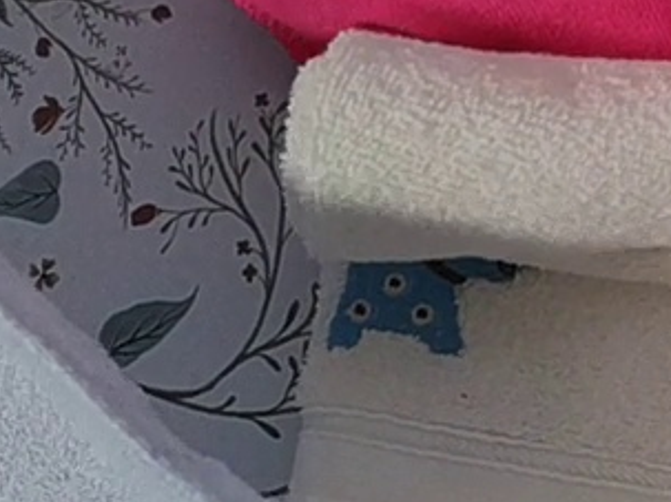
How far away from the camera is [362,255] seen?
0.14 meters

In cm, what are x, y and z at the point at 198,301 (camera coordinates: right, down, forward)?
(-3.6, 1.3, 19.5)

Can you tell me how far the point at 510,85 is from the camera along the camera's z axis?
123 mm

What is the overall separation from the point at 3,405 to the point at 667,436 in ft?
0.59

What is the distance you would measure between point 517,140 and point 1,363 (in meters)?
0.17

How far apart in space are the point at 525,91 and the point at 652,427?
7.3 cm

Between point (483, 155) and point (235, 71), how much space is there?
104mm

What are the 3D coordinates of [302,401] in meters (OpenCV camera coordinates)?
(-0.008, 0.033, 0.163)

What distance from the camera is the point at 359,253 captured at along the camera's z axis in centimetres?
14.1

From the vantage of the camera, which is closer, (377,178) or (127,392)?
(377,178)

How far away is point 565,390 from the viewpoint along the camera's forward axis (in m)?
0.15

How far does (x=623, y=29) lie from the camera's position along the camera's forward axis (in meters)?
0.14

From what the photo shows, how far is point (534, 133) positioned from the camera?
118mm

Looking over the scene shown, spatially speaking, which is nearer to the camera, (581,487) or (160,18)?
(581,487)

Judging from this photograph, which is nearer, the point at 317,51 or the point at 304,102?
the point at 304,102

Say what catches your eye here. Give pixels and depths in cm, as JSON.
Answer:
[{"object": "cream-white towel", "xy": [616, 377], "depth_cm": 14.5}]

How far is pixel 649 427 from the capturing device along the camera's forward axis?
0.462ft

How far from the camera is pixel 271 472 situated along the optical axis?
0.18 m
